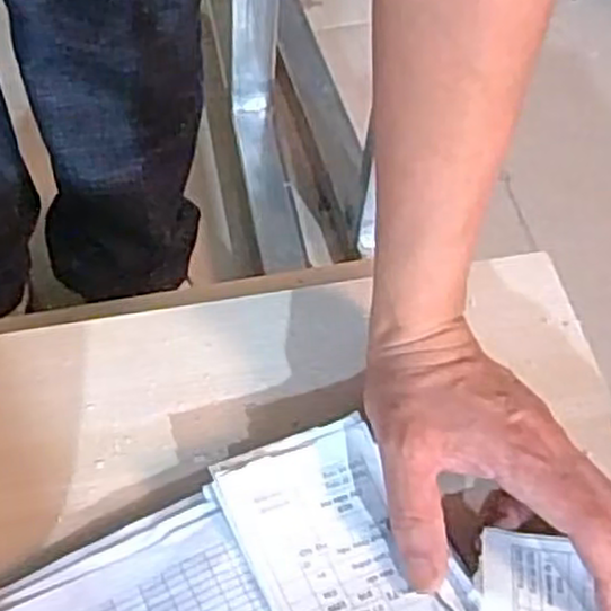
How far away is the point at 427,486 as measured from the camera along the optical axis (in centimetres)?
40.6

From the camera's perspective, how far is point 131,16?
26.20 inches

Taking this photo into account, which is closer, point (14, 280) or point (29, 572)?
point (29, 572)

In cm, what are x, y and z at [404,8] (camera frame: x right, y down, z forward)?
(3.7, -11.4, 35.3)

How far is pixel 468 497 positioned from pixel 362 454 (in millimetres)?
63

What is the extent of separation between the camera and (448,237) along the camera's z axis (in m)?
0.40

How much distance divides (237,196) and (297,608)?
0.70 m

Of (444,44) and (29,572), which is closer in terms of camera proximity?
(444,44)

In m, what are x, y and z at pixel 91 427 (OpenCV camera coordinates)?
(-0.115, 0.066, 0.463)

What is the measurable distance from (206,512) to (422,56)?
8.89 inches

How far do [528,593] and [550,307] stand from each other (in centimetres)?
18.0

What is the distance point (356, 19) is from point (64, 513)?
3.095ft

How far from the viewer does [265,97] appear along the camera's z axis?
103.0 centimetres

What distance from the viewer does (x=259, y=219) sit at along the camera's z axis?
95.4 centimetres

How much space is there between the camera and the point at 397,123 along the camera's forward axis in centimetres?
38.2

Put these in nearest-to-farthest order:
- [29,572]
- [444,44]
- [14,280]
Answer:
[444,44] < [29,572] < [14,280]

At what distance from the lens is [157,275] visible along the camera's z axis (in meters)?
0.80

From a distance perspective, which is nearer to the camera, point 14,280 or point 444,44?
point 444,44

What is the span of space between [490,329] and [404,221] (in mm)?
141

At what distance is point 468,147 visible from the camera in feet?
1.25

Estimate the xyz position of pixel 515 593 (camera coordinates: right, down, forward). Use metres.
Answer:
(0.096, 0.133, 0.407)

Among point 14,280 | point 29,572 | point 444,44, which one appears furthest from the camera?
point 14,280

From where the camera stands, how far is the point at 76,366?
19.01 inches
